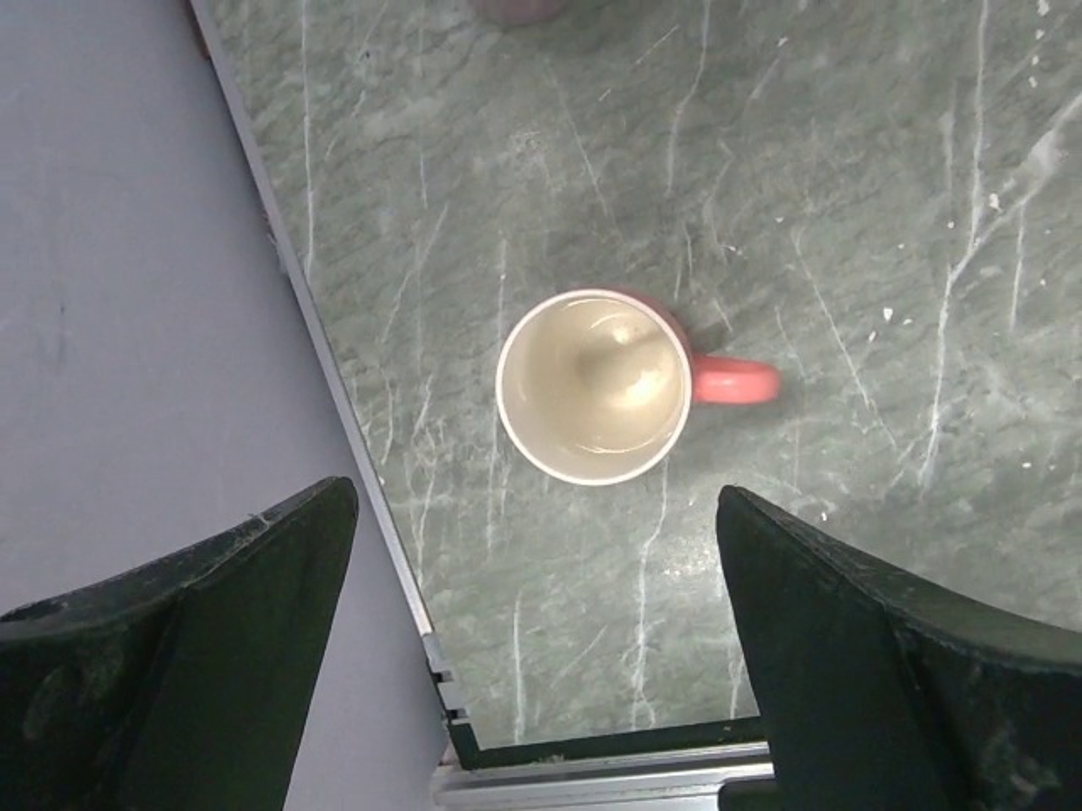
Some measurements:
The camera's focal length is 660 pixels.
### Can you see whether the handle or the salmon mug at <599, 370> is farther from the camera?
The salmon mug.

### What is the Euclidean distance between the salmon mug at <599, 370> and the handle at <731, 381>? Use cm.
11.3 centimetres.

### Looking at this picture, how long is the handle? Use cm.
3.6 centimetres.

